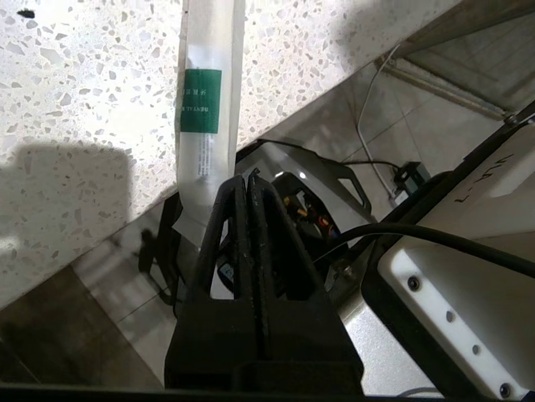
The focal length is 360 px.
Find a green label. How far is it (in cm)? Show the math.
Position in the image: (202, 80)
Opposite edges: (198, 132), (202, 69)
Apparent size = sqrt((202 - 198)^2 + (132 - 69)^2) = 63 px
Actual size ≈ 2.8 cm
Distance = focal length * actual size / apparent size = 360 * 2.8 / 63 = 16.0 cm
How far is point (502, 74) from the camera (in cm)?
137.0
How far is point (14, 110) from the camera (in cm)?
16.0
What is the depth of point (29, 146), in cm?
16.3
